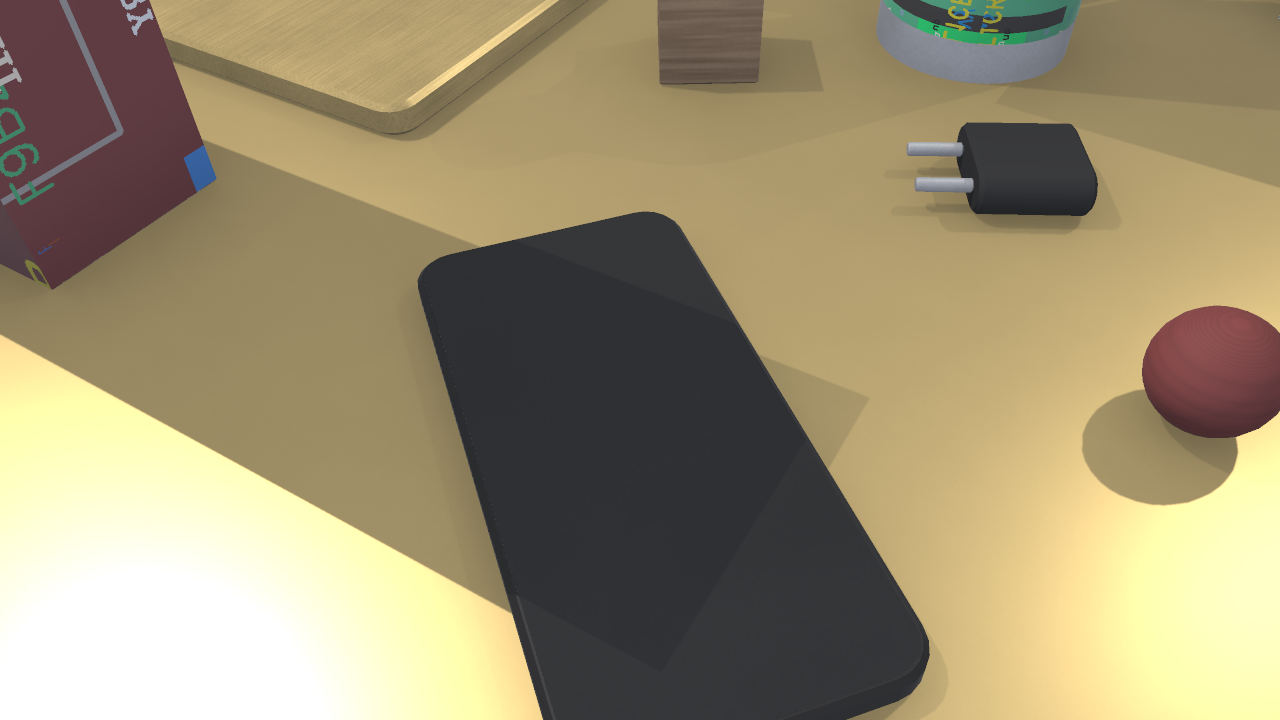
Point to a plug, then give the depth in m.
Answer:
[1016, 169], 0.300 m

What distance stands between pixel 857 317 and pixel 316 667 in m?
0.162

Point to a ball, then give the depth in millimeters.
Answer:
[1214,372], 226 millimeters

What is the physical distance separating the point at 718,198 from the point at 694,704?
0.560ft

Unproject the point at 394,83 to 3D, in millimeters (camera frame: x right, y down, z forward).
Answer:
(-83, -94, 346)

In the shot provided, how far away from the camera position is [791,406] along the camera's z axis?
256 millimetres

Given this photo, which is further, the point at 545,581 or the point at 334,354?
the point at 334,354

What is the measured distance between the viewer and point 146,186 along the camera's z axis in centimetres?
30.6

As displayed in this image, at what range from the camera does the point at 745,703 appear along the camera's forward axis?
7.56 inches

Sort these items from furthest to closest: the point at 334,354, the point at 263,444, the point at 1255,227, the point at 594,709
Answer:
the point at 1255,227, the point at 334,354, the point at 263,444, the point at 594,709

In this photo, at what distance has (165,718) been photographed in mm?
201

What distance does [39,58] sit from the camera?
0.264 meters

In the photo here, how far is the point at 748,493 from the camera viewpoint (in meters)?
0.226

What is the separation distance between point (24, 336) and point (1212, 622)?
0.301 meters

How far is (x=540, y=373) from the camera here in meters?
0.254

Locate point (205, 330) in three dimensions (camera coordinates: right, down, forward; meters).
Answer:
(-0.119, -0.008, 0.279)

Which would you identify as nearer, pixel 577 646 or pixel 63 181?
pixel 577 646

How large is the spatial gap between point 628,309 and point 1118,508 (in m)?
0.127

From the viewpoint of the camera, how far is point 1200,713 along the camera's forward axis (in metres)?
0.197
